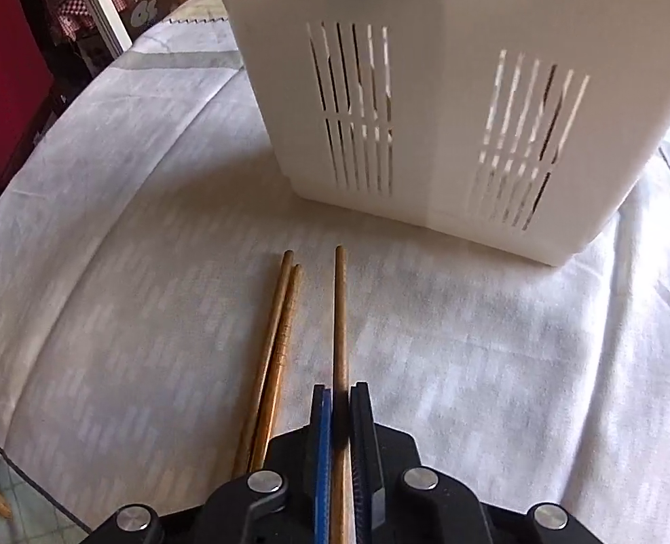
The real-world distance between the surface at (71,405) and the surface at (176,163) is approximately 139 millimeters.
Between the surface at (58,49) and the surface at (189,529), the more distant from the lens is the surface at (58,49).
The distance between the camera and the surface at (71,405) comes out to 157 millimeters.
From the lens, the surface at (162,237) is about 194 millimeters away.
